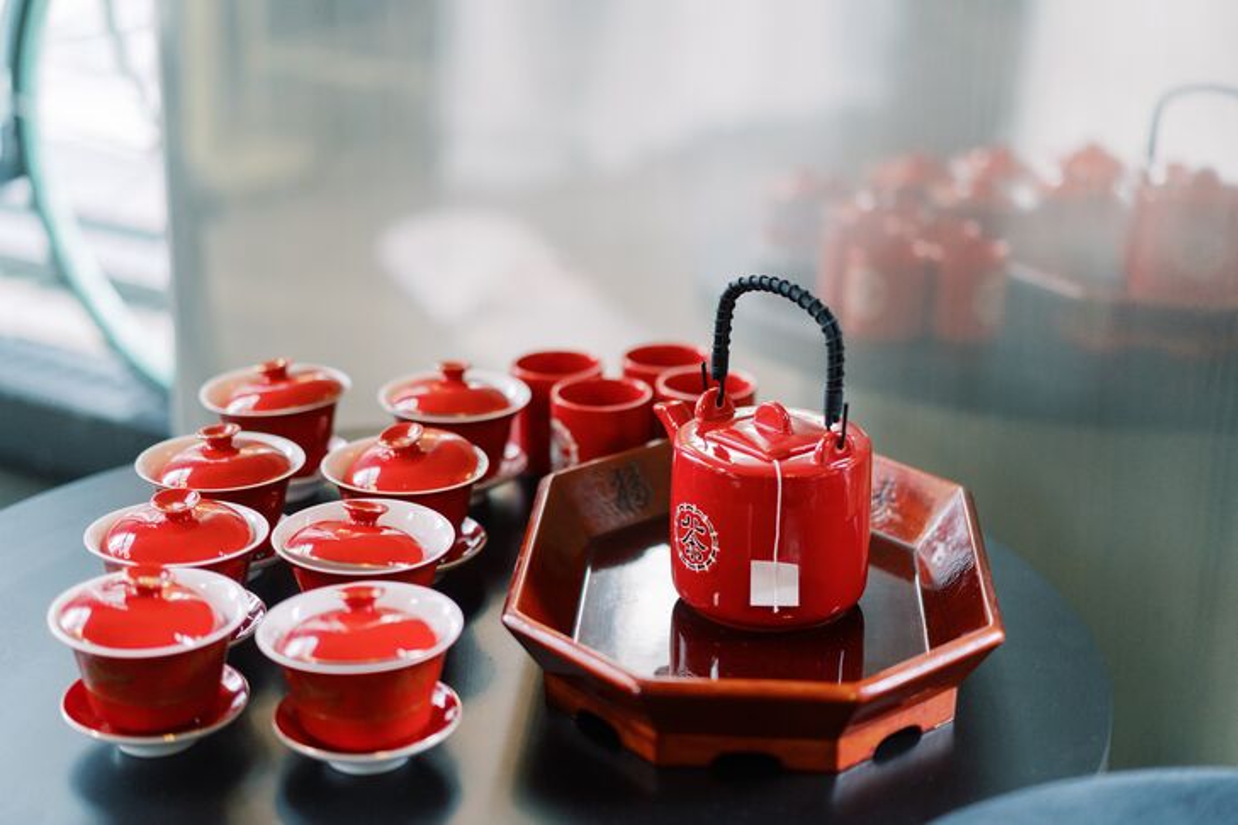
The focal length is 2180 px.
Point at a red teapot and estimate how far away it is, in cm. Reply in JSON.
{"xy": [770, 493], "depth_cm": 115.8}
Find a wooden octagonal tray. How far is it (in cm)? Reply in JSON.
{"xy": [741, 673], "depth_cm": 116.3}
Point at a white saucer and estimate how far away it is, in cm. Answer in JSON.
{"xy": [374, 757], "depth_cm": 107.9}
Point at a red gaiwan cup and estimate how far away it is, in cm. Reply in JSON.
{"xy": [362, 659], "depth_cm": 107.1}
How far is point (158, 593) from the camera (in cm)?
110.2
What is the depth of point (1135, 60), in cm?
153.3
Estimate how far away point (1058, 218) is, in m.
1.597
